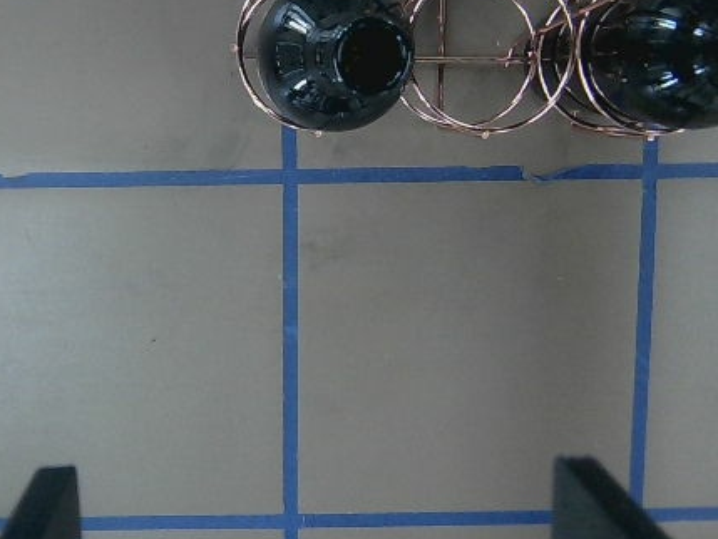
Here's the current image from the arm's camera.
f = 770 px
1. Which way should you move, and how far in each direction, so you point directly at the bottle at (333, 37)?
right: 14 millimeters, then up: 100 millimeters
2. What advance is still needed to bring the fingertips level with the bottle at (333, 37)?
104 millimeters
